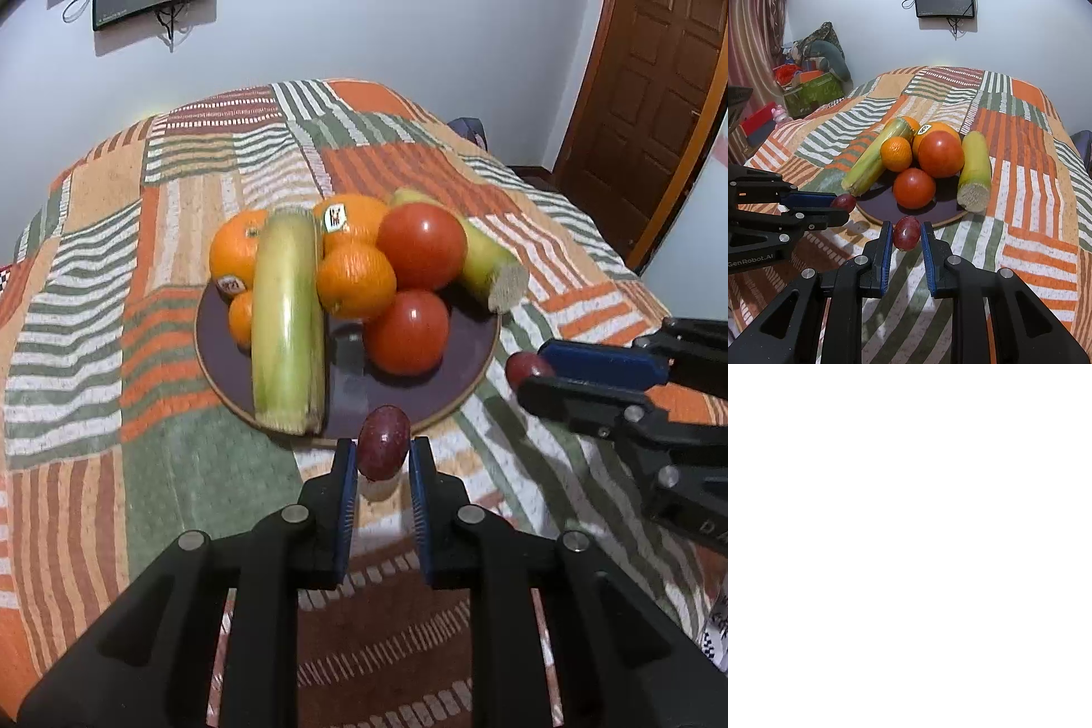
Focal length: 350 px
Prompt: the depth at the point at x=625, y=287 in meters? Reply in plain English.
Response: The point at x=625, y=287 sits about 0.270 metres away.

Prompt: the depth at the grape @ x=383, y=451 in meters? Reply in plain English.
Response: The grape @ x=383, y=451 sits about 0.116 metres away.

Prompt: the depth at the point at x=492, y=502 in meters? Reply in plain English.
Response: The point at x=492, y=502 sits about 0.148 metres away.

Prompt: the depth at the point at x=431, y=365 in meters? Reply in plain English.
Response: The point at x=431, y=365 sits about 0.177 metres away.

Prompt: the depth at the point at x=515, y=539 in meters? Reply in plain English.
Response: The point at x=515, y=539 sits about 0.066 metres away.

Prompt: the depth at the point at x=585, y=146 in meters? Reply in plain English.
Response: The point at x=585, y=146 sits about 1.395 metres away.

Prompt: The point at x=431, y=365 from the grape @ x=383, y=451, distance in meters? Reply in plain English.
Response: roughly 0.074 metres

